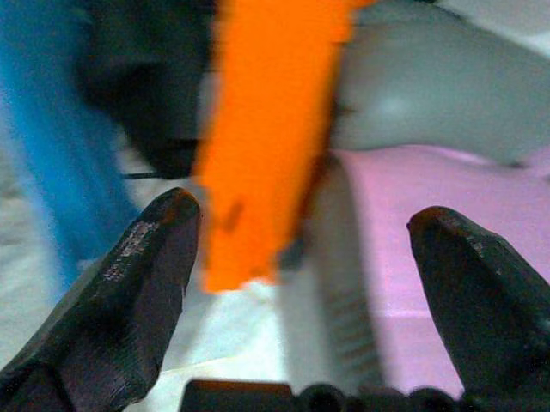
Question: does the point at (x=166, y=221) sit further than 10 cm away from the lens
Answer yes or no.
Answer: no

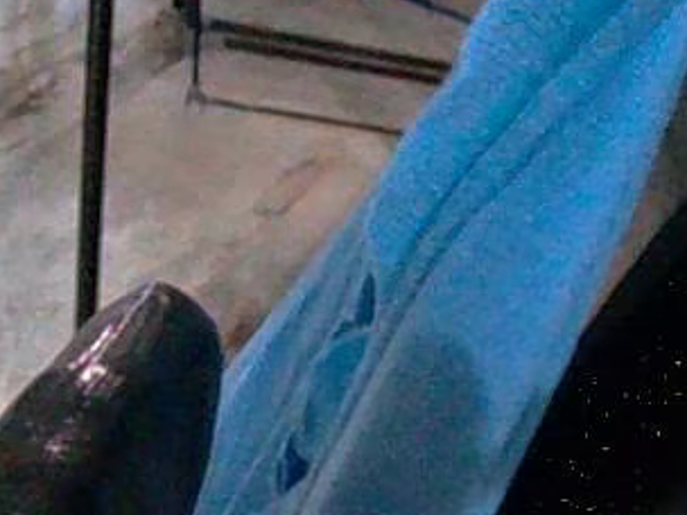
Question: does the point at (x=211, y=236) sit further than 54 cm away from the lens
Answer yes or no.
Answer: yes

